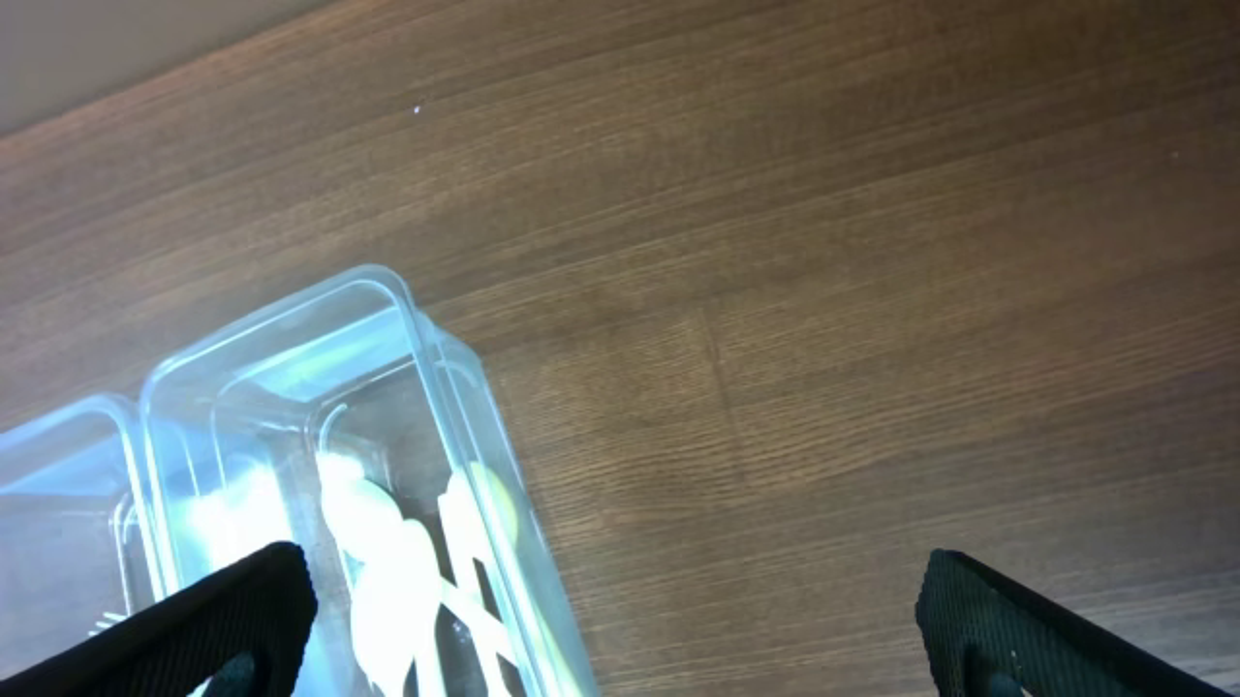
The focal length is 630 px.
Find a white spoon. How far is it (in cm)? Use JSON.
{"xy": [398, 591], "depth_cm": 32.7}
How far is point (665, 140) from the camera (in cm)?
36.1
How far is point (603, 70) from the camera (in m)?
0.377
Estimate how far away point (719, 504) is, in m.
0.314
